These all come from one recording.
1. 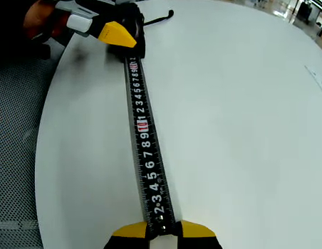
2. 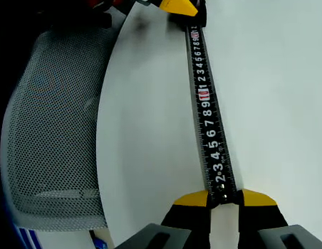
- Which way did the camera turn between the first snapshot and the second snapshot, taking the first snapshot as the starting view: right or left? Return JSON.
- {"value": "left"}
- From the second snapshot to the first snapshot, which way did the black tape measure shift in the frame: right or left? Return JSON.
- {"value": "left"}
